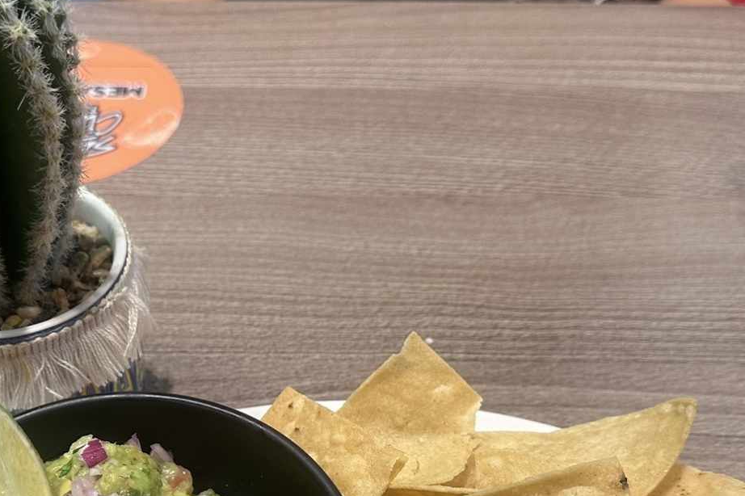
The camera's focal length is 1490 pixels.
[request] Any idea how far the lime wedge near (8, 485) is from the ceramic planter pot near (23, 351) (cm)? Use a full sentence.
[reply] The distance from the lime wedge near (8, 485) to the ceramic planter pot near (23, 351) is 7.5 cm.
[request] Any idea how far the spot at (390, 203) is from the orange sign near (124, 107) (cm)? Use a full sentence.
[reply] The distance from the spot at (390, 203) to the orange sign near (124, 107) is 14.7 cm.
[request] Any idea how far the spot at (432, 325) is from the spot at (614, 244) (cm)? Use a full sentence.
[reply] The distance from the spot at (432, 325) to the spot at (614, 244) is 9.7 cm.
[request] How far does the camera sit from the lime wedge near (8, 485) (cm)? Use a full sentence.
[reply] The lime wedge near (8, 485) sits 43.8 cm from the camera.
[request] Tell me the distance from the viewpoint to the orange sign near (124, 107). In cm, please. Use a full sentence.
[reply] The distance from the camera to the orange sign near (124, 107) is 72.9 cm.
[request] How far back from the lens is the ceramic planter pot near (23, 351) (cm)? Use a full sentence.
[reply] The ceramic planter pot near (23, 351) sits 49.8 cm from the camera.
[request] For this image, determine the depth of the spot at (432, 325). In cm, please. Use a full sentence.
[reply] The spot at (432, 325) appears at a camera distance of 63.4 cm.
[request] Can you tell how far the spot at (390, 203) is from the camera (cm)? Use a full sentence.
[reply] Looking through the camera, the spot at (390, 203) is about 68.6 cm away.
